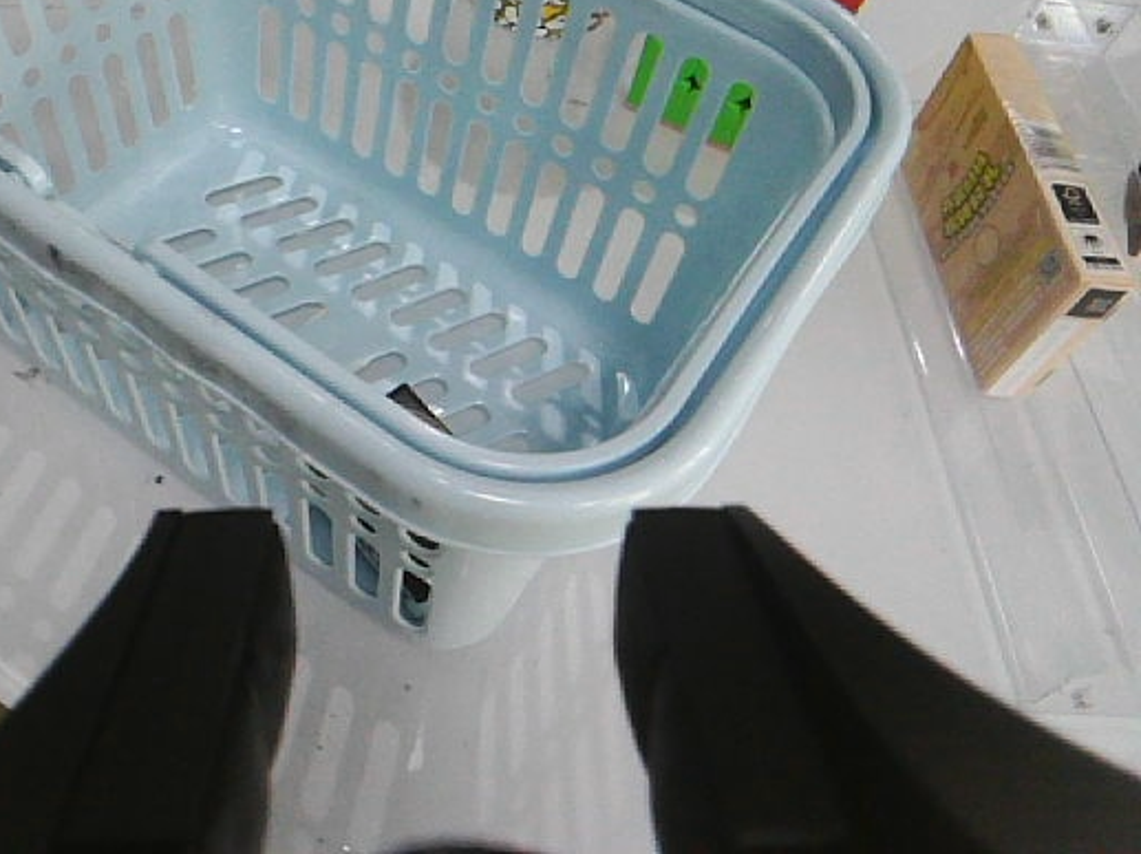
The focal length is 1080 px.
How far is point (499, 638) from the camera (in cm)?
40.8
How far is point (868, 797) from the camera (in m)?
0.074
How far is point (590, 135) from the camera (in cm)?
42.3
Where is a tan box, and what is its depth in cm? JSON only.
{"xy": [1031, 263], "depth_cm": 46.2}
